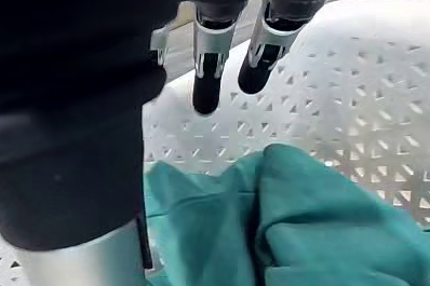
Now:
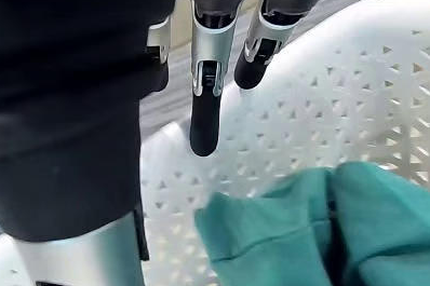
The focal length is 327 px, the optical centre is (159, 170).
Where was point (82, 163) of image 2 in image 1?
on the gripper
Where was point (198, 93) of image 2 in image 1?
moved
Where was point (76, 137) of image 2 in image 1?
on the gripper
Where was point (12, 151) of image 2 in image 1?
on the gripper
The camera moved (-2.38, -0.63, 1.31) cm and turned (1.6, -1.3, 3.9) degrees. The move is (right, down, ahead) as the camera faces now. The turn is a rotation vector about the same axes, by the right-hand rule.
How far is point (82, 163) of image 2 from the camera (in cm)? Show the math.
Same point in image 1: it moves with the camera, so can't triangulate
Estimated depth ~ 5.0 cm
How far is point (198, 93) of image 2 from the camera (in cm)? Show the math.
Same point in image 1: it moved, so can't triangulate
Estimated depth ~ 13.9 cm
